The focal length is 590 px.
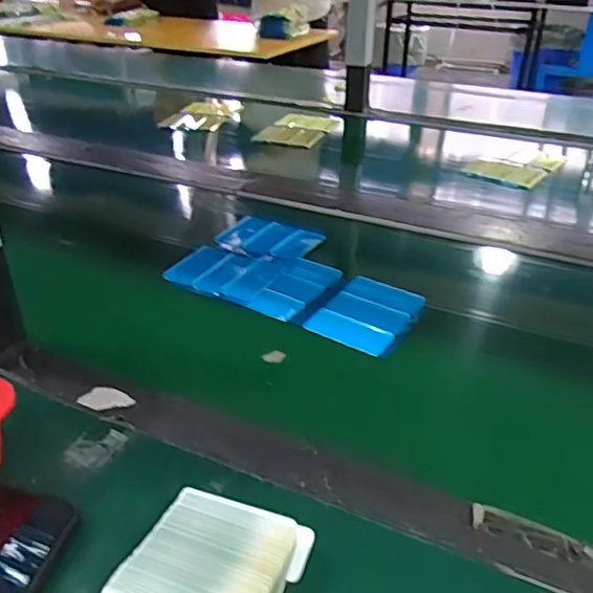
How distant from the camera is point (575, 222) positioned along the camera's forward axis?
1324 millimetres

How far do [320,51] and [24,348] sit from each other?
245.2 centimetres

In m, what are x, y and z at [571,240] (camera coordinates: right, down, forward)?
(0.644, -0.131, 1.389)

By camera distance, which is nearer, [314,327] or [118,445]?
[118,445]

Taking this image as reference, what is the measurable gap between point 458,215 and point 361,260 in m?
0.29

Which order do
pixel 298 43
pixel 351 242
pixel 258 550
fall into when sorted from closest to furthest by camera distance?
pixel 258 550 → pixel 351 242 → pixel 298 43

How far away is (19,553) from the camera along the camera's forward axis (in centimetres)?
37.2

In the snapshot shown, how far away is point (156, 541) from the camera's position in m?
0.36

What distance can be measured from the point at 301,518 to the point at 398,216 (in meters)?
1.13

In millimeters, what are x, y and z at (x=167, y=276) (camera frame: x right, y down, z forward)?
(-146, -23, 670)

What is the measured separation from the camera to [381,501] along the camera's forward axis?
41.1cm

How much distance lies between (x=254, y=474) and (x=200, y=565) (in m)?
0.09

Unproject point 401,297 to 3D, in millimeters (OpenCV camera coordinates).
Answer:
(112, 1, 633)

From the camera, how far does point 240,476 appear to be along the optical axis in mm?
423

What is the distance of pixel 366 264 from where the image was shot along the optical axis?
5.196 feet

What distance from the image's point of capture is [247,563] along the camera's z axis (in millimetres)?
342

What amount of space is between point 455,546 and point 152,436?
23.2 cm

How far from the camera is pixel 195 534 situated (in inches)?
14.25

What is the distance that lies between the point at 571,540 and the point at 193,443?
0.27 m

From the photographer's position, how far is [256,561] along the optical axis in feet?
1.13

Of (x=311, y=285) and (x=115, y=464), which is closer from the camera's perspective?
(x=115, y=464)

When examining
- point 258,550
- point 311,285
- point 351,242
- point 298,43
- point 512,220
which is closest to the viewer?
point 258,550

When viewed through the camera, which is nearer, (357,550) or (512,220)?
(357,550)
